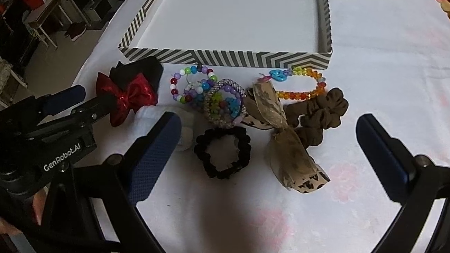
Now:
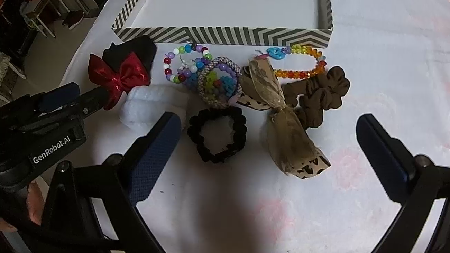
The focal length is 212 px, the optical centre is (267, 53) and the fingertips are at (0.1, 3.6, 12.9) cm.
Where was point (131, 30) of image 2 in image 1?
[138, 51]
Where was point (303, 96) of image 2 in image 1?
[304, 116]
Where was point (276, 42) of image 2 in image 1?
[278, 65]
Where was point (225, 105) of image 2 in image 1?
[230, 125]
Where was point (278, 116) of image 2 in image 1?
[280, 135]
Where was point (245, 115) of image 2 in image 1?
[249, 135]
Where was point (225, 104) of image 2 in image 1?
[230, 124]
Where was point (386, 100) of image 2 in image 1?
[382, 116]
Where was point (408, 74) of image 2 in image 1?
[404, 90]
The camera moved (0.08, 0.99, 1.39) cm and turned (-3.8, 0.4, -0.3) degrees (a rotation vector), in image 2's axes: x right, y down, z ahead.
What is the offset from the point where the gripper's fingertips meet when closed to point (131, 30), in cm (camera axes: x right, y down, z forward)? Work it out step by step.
Match in image 1: (138, 51)
Lens distortion: too large to triangulate
Depth by eye: about 26.6 cm
Right of the camera: about -19.9 cm
Down from the camera: about -3.4 cm
Offset = (right, down, depth) - fingertips = (-19.9, -3.4, 26.6) - (0.1, 3.6, 12.9) = (-20.0, -7.0, 13.7) cm
If I closed now, would that point be between the fingertips? no
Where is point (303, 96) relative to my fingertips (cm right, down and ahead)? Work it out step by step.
Match in image 1: (304, 116)
Lens distortion: small
Corrected for the turn = (304, 116) rotated by (3.8, -0.4, 0.3) degrees = (302, 101)
Disparity in y = 101 - 96 = 5 px, too small to triangulate
Depth by eye: about 21.7 cm
Right of the camera: about 3.9 cm
Down from the camera: about 4.5 cm
Offset = (right, down, depth) - fingertips = (3.9, 4.5, 21.7) - (0.1, 3.6, 12.9) = (3.8, 0.9, 8.8) cm
If I closed now, would that point be between the fingertips? no
